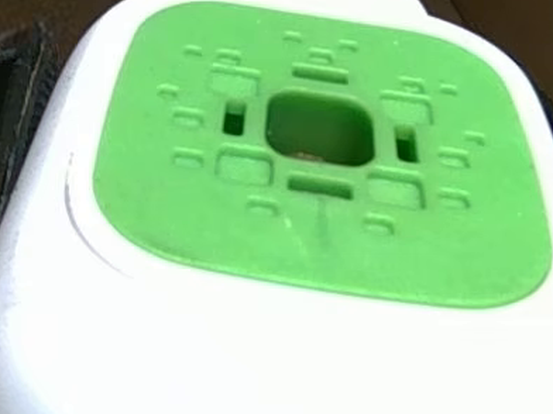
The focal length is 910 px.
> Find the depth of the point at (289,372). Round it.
Somewhere near 0.07 m.
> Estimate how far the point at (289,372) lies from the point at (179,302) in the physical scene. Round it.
Approximately 0.01 m.
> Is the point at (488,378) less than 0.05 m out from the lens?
no
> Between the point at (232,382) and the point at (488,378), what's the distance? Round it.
It comes to 0.02 m.
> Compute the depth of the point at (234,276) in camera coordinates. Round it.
Depth: 0.07 m.
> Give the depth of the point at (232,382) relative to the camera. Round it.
Depth: 0.07 m.
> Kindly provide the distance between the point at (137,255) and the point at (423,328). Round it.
My estimate is 0.02 m.
